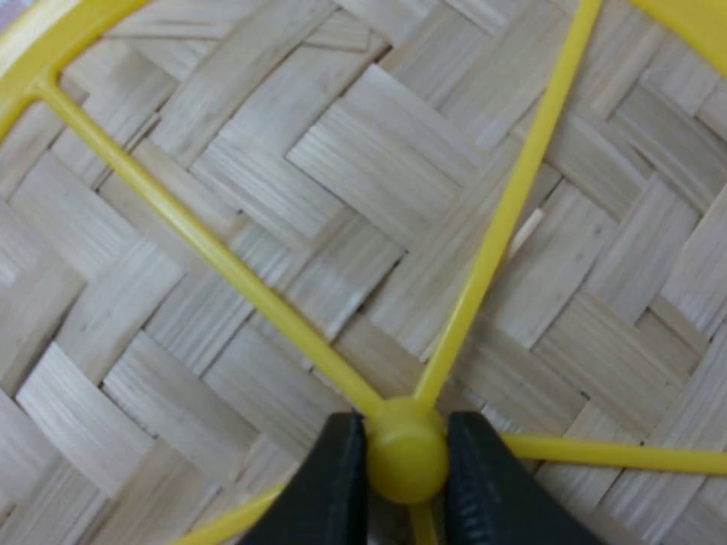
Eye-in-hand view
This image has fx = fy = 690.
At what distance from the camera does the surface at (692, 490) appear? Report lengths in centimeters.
12.7 cm

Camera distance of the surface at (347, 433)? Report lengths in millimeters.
104 mm

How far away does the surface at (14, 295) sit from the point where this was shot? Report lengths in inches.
5.5 in

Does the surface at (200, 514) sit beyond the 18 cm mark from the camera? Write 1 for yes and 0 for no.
0

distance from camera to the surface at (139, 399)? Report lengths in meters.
0.133 m

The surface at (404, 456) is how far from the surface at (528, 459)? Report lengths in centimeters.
2.9 cm

